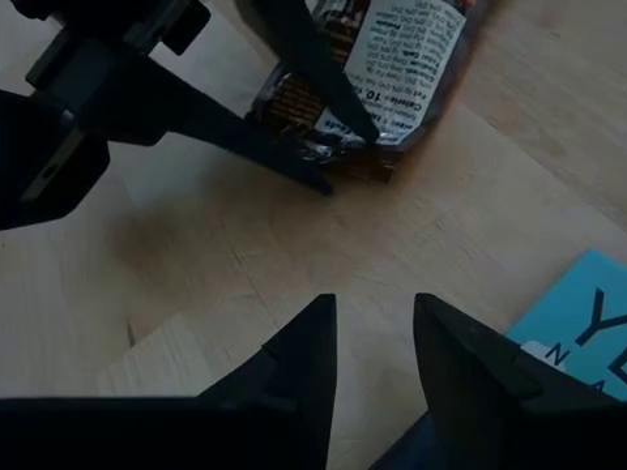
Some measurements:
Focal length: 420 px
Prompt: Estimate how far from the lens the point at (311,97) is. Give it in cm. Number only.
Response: 16.6

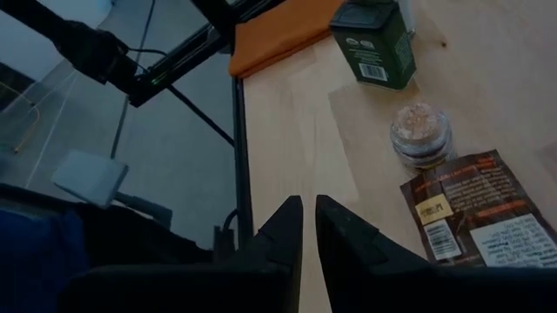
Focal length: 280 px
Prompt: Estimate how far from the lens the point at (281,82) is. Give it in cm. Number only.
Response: 38.5

